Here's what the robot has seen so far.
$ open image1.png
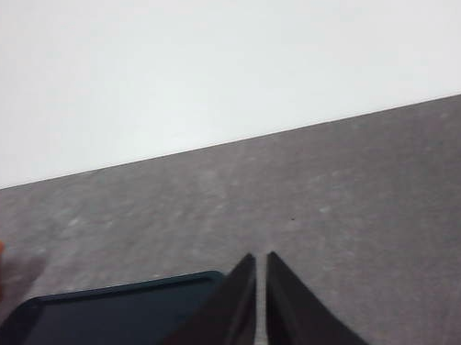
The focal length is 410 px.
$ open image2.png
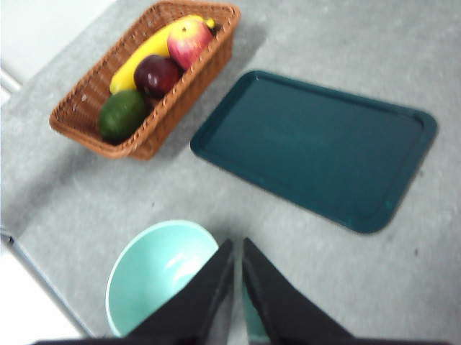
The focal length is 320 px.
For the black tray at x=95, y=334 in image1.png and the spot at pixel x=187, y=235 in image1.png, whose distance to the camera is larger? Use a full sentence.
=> Ranking the black tray at x=95, y=334 in image1.png and the spot at pixel x=187, y=235 in image1.png by depth, the farther comes out as the spot at pixel x=187, y=235 in image1.png.
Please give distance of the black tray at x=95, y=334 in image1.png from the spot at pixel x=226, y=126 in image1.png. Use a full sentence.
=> The black tray at x=95, y=334 in image1.png and the spot at pixel x=226, y=126 in image1.png are 17.7 in apart.
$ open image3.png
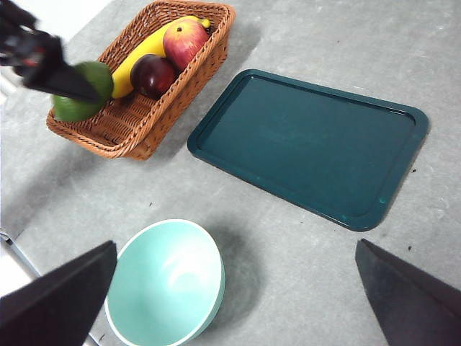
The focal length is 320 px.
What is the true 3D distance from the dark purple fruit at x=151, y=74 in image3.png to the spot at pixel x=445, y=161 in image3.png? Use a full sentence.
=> The estimated distance from the spot at pixel x=445, y=161 in image3.png to the dark purple fruit at x=151, y=74 in image3.png is 15.2 in.
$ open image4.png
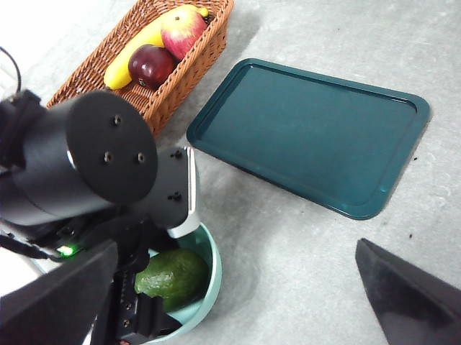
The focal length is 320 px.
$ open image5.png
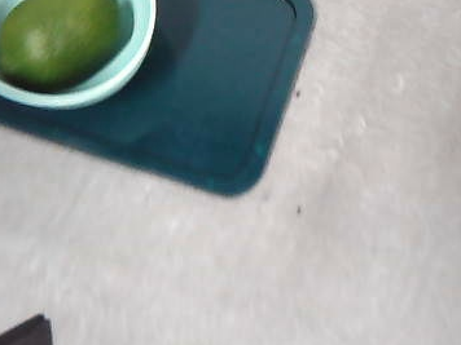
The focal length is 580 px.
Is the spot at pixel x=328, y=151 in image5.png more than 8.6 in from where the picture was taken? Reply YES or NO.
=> YES
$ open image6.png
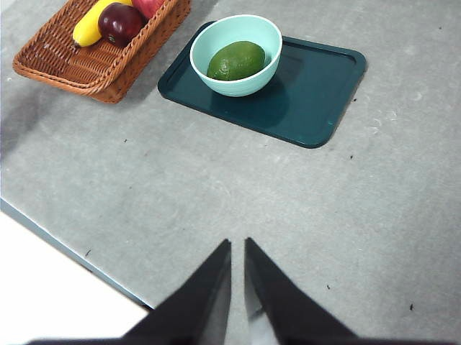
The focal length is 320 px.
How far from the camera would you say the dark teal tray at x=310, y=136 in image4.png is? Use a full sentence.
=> In camera coordinates, the dark teal tray at x=310, y=136 in image4.png has a depth of 15.3 in.
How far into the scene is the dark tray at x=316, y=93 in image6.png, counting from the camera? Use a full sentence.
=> The depth at the dark tray at x=316, y=93 in image6.png is 16.9 in.
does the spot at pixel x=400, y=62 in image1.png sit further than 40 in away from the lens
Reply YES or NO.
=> NO
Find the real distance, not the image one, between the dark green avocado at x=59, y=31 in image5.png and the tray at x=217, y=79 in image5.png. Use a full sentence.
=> Between the dark green avocado at x=59, y=31 in image5.png and the tray at x=217, y=79 in image5.png, the distance is 4.2 in.
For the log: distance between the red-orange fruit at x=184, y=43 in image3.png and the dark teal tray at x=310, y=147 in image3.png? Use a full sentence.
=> Taking depth into account, the red-orange fruit at x=184, y=43 in image3.png and the dark teal tray at x=310, y=147 in image3.png are 9.6 in apart.
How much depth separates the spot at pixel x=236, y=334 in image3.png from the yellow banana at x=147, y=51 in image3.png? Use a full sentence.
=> Depth-wise, the yellow banana at x=147, y=51 in image3.png exceeds the spot at pixel x=236, y=334 in image3.png by 8.1 in.
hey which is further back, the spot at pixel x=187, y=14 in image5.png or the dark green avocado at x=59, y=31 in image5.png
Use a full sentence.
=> Depth comparison of the spot at pixel x=187, y=14 in image5.png and the dark green avocado at x=59, y=31 in image5.png: the farther is the spot at pixel x=187, y=14 in image5.png.
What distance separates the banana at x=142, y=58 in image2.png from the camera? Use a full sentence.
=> The banana at x=142, y=58 in image2.png has a depth from the camera of 20.0 in.
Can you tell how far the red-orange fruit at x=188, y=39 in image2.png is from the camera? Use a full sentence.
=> The red-orange fruit at x=188, y=39 in image2.png has a depth from the camera of 18.5 in.
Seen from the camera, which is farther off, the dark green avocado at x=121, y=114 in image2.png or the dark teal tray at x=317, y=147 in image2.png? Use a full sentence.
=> Of the dark green avocado at x=121, y=114 in image2.png and the dark teal tray at x=317, y=147 in image2.png, the one with the larger depth is the dark green avocado.
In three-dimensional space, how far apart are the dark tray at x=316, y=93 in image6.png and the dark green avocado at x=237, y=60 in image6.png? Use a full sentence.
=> The estimated distance from the dark green avocado at x=237, y=60 in image6.png to the dark tray at x=316, y=93 in image6.png is 4.4 in.
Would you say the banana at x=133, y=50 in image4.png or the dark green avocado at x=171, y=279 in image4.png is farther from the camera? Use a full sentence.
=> As for the banana at x=133, y=50 in image4.png and the dark green avocado at x=171, y=279 in image4.png, the farther away is the banana.
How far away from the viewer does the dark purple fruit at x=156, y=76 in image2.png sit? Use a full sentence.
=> Relative to the camera, the dark purple fruit at x=156, y=76 in image2.png sits at a depth of 18.3 in.
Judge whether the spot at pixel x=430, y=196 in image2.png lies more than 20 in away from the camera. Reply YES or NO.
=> NO
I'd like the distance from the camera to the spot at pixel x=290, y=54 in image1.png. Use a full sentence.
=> The spot at pixel x=290, y=54 in image1.png appears at a camera distance of 27.3 in.
